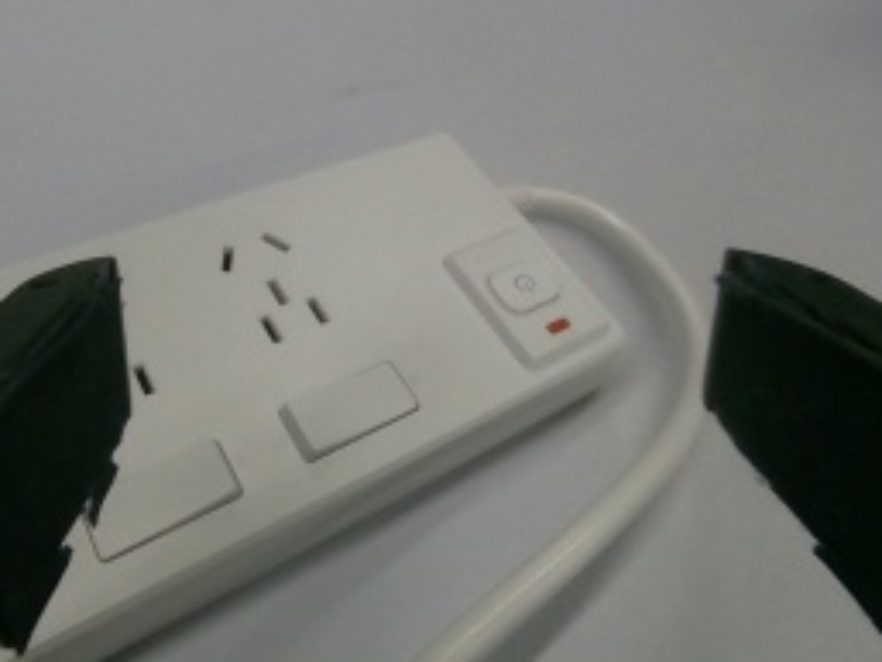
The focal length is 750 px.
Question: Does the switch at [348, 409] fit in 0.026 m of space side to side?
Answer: yes

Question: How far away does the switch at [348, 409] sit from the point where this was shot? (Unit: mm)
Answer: 165 mm

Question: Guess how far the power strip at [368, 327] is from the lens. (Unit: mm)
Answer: 181 mm

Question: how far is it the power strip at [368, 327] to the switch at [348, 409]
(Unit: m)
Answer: 0.024 m

